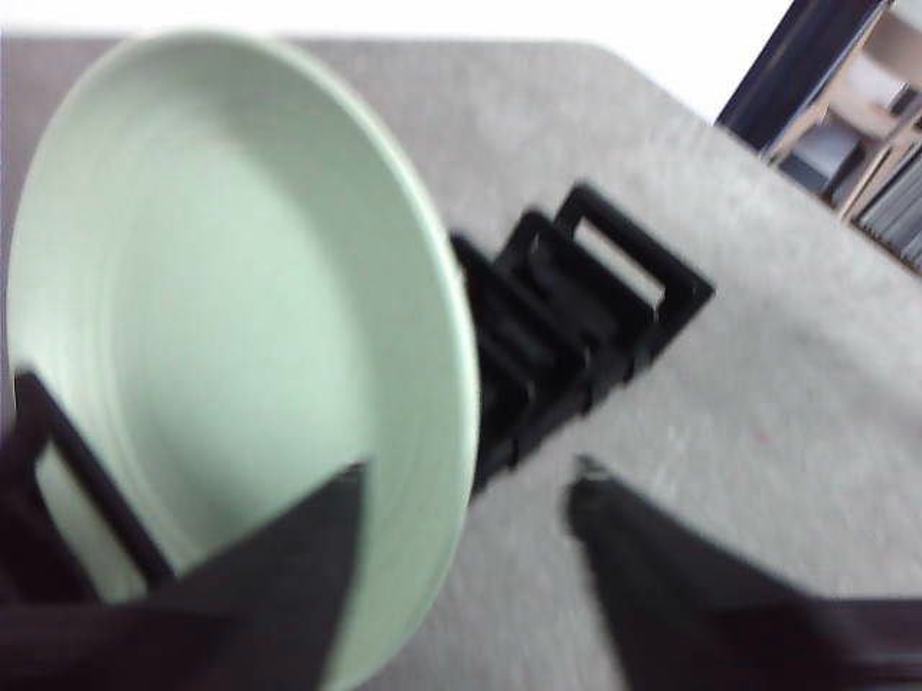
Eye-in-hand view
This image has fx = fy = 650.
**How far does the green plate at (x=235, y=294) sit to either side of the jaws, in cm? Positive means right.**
-7.8

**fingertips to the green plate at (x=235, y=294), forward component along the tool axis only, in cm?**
9.5

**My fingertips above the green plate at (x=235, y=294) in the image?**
no

